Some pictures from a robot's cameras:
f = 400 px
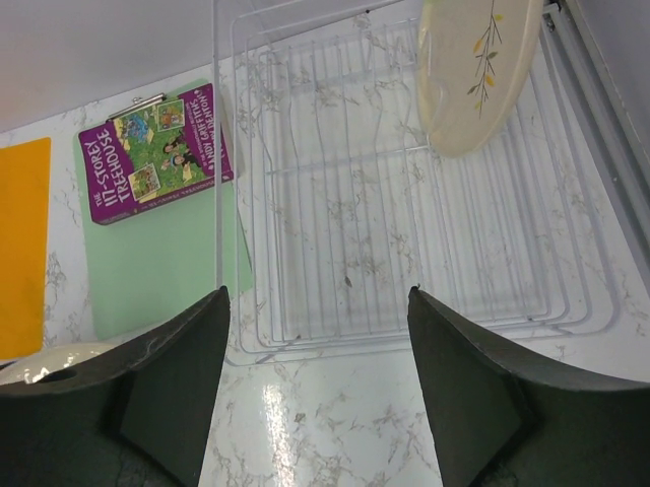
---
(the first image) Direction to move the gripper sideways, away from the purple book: right.
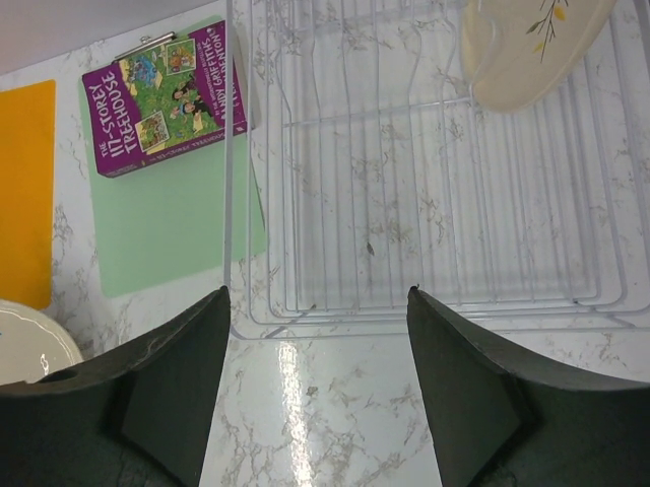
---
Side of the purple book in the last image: left.
